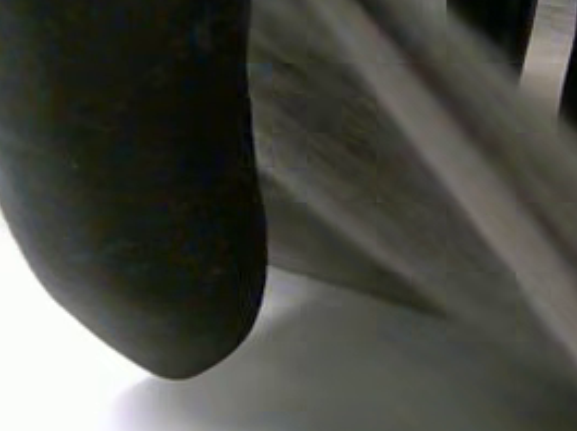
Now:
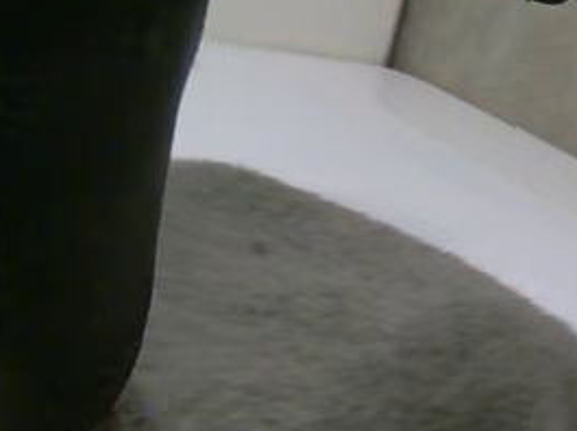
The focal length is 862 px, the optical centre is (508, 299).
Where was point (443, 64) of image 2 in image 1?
out of view
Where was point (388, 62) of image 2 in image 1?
out of view
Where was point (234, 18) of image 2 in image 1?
out of view
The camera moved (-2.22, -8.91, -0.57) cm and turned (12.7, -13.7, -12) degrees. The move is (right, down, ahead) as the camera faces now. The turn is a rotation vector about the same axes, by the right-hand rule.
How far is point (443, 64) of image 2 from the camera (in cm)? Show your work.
Same point in image 1: out of view, so can't triangulate
Estimated depth ≈ 89.9 cm
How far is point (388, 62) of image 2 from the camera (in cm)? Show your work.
Same point in image 1: out of view, so can't triangulate
Estimated depth ≈ 93.7 cm
